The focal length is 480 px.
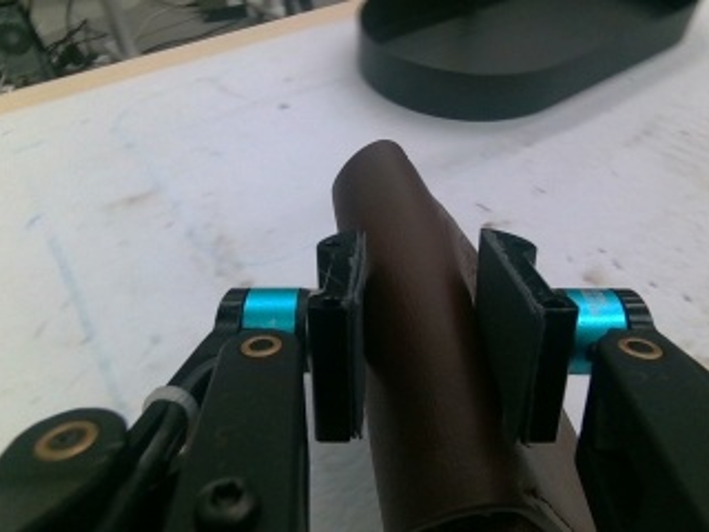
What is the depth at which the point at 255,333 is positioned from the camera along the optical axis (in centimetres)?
8.0

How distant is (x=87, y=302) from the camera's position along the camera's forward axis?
0.21 metres

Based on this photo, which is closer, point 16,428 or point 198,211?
point 16,428

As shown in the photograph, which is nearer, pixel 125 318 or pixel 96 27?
pixel 125 318

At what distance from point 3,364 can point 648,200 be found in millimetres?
296

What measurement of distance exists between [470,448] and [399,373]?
0.02 metres

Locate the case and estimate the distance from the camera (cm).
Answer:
(415, 333), 10.3 cm

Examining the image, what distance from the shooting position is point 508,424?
0.278 feet

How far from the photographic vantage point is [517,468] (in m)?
0.08

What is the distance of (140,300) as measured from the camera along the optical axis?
0.673ft

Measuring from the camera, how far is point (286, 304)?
0.293 feet

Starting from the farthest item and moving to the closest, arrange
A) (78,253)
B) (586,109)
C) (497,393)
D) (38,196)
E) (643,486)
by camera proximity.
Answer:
1. (586,109)
2. (38,196)
3. (78,253)
4. (497,393)
5. (643,486)

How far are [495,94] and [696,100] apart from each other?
14.3 cm

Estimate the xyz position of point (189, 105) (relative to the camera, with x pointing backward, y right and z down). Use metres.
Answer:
(-0.308, -0.104, -0.101)

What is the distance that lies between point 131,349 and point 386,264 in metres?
0.12

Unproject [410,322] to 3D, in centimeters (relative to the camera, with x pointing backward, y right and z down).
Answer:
(-10.7, 1.3, 1.3)

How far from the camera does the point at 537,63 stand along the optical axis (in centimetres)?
33.6

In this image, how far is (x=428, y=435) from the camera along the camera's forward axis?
8.6cm
